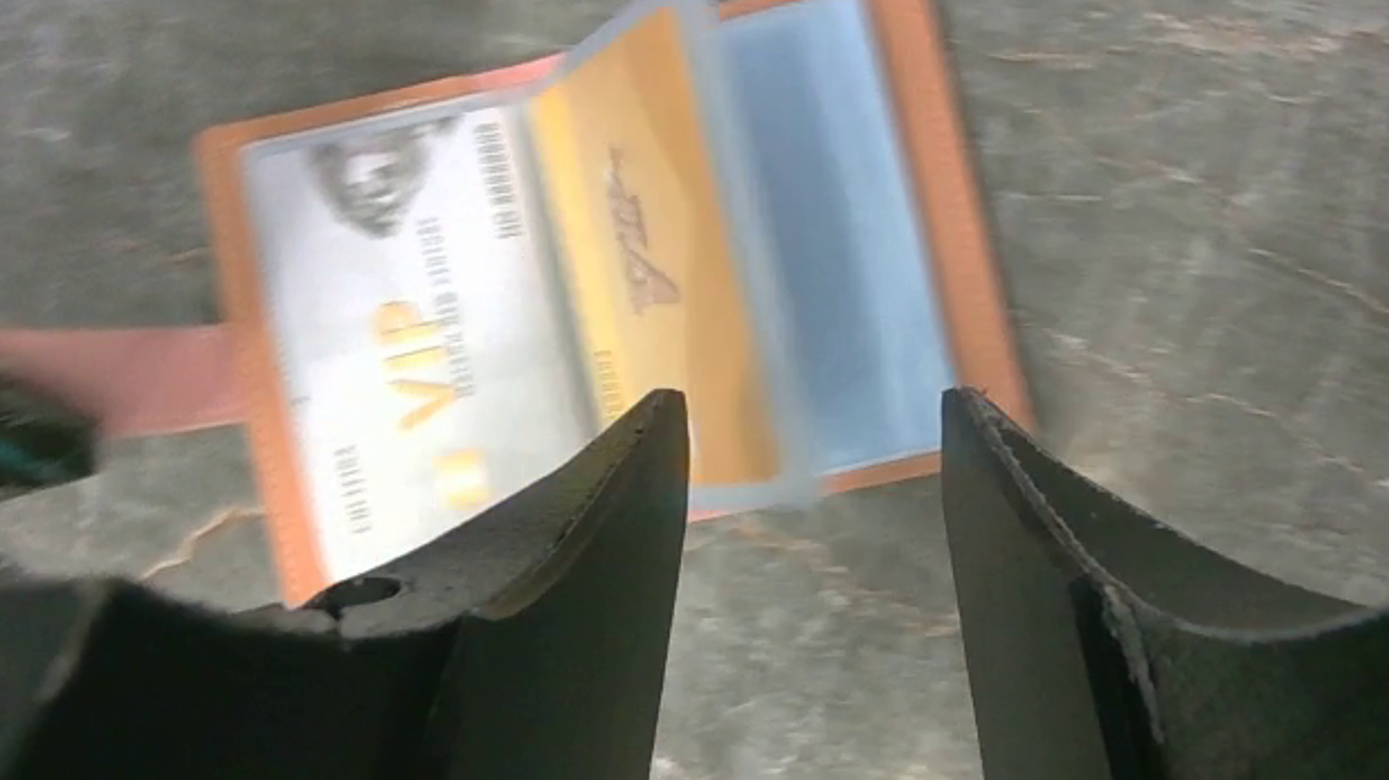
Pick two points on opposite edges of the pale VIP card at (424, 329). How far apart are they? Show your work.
Actual size ≈ 5.9 cm
Opposite edges: (278, 365), (560, 297)
Size in pixels = √((560 - 278)² + (365 - 297)²) = 290 px
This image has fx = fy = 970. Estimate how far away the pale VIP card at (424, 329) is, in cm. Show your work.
Distance = focal length · actual size / size in pixels = 970 · 5.9 / 290 = 19.7 cm
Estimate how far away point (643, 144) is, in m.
0.194
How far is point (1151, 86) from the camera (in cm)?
19.6
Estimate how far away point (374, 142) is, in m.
0.205
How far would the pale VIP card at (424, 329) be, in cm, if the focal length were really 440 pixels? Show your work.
Distance = focal length · actual size / size in pixels = 440 · 5.9 / 290 = 9.0 cm
